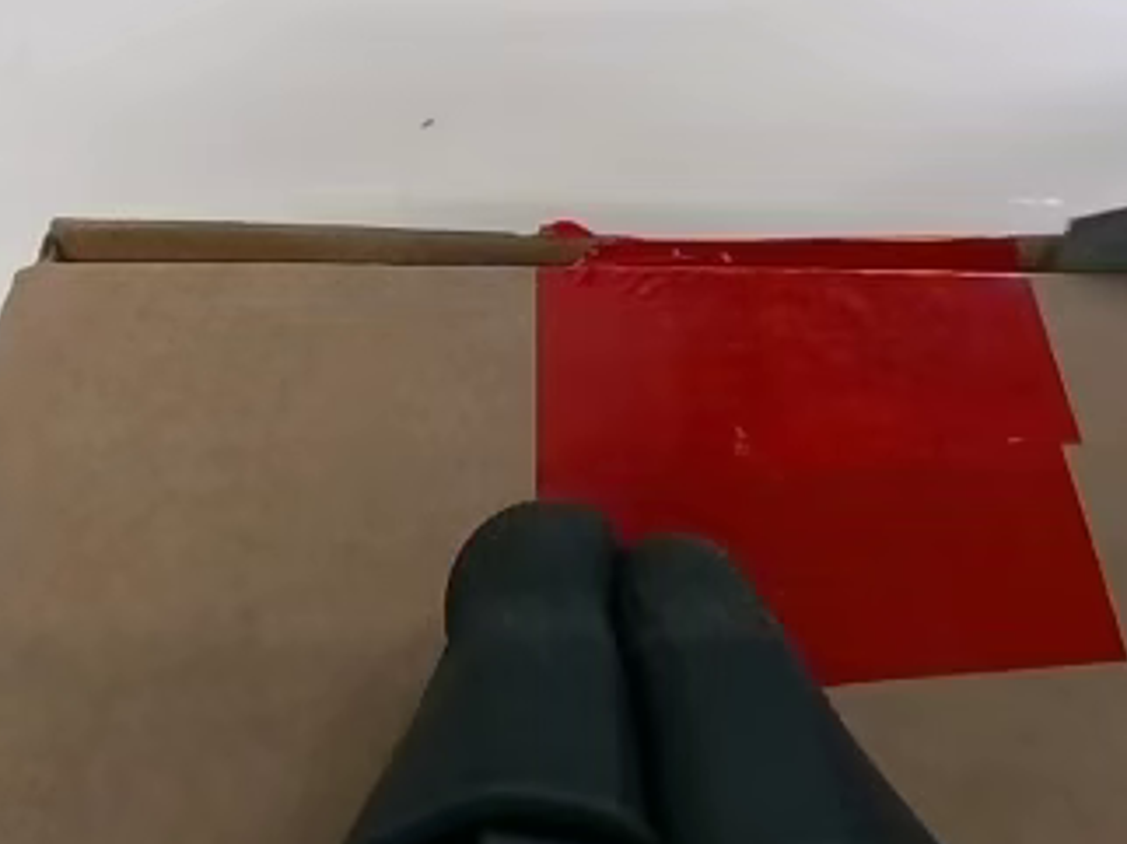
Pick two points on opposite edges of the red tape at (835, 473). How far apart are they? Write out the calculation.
Physical size ≈ 4.8 cm
Edge pixels: (536, 466), (1071, 479)
Size in the image = √((1071 − 536)² + (479 − 466)²) = 535 px
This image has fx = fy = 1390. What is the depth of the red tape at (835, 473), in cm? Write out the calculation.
Depth = focal length × physical size / size in the image = 1390 × 4.8 / 535 = 12.5 cm
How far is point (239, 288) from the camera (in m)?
0.143
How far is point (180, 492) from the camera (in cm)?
12.4
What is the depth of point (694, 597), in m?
0.093
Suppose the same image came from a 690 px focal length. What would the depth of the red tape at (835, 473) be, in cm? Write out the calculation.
Depth = focal length × physical size / size in the image = 690 × 4.8 / 535 = 6.2 cm
